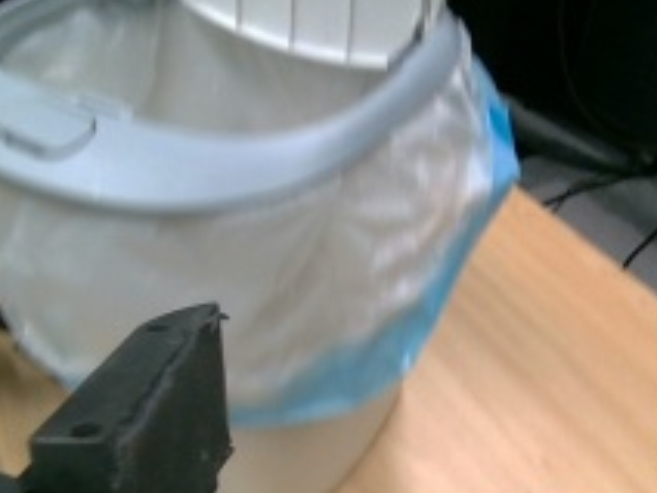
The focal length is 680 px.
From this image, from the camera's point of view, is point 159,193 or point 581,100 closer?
point 159,193

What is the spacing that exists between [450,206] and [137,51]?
0.660 feet

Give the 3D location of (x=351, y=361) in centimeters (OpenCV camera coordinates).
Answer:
(1.0, 4.6, 26.9)

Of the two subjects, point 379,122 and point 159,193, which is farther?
point 379,122

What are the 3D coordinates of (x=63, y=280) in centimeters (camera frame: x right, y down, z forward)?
(-9.3, 1.3, 24.8)

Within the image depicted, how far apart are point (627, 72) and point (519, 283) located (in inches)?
53.53

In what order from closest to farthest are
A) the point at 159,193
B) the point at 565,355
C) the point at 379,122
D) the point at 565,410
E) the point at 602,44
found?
the point at 159,193, the point at 379,122, the point at 565,410, the point at 565,355, the point at 602,44

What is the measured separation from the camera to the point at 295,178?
22.2cm

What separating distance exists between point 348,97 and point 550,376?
24.5 cm

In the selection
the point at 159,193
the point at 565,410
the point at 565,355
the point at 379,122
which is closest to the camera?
the point at 159,193

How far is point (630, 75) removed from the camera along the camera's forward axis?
5.418 ft

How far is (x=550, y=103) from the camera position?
5.972 feet

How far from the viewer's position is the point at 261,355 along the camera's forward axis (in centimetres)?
25.7

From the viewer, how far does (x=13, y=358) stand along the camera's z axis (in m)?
0.485

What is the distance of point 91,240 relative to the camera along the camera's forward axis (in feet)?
0.754

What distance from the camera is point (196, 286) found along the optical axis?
234 millimetres

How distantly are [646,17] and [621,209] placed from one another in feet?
1.508

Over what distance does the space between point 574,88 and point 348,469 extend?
1612mm

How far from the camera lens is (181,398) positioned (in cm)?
8.1

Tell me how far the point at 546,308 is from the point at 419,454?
16.6 centimetres

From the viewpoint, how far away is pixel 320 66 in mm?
351

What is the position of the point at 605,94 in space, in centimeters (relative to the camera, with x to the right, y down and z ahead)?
(72.2, -39.4, 171.7)

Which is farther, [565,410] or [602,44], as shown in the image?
[602,44]
